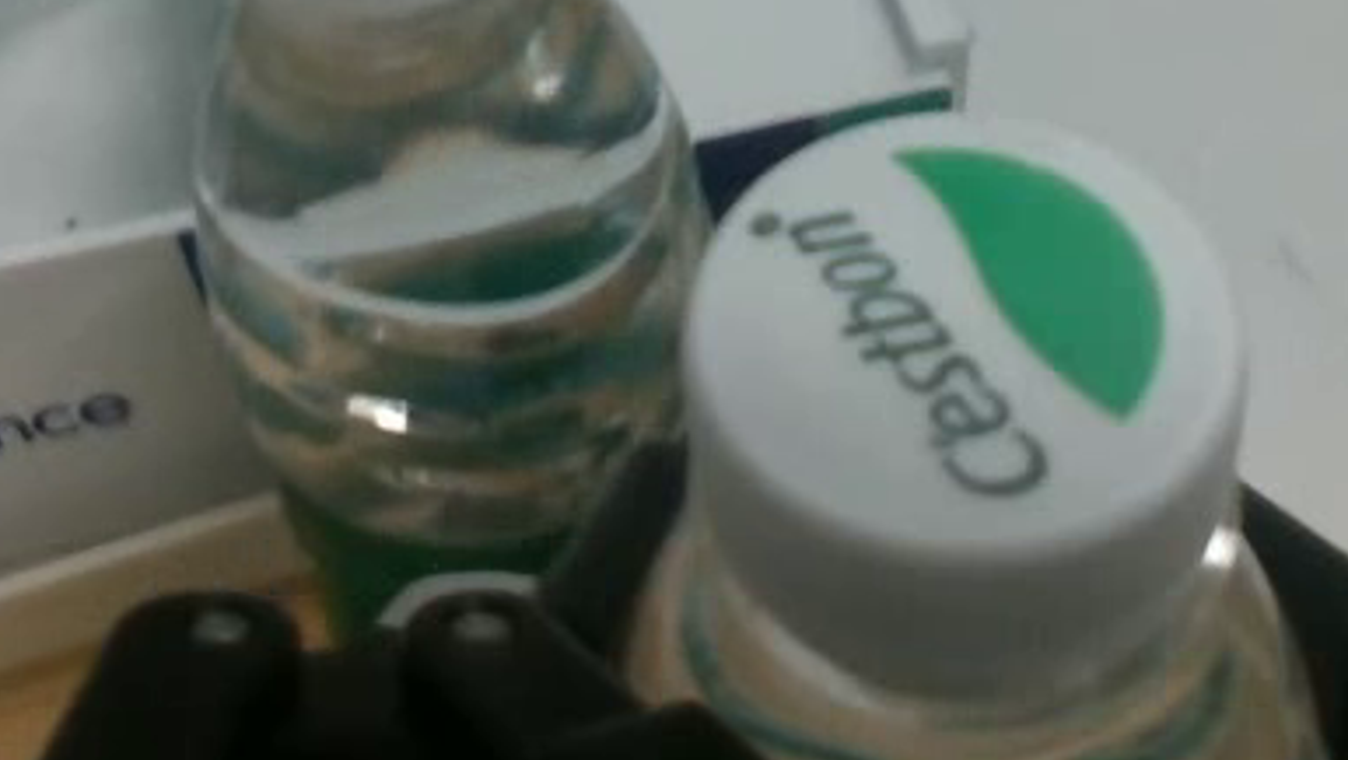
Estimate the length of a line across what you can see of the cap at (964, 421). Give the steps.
Physical size: about 4.0 cm
Endpoints: (964, 120), (964, 695)
Size in pixels = 695 - 120 = 575 px
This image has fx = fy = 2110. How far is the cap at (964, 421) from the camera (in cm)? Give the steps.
Depth = focal length * physical size / size in pixels = 2110 * 4.0 / 575 = 14.7 cm
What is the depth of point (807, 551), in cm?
13.2
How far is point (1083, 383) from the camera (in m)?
0.133
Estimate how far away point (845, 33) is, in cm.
33.2
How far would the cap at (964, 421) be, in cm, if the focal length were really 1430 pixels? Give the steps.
Depth = focal length * physical size / size in pixels = 1430 * 4.0 / 575 = 9.9 cm
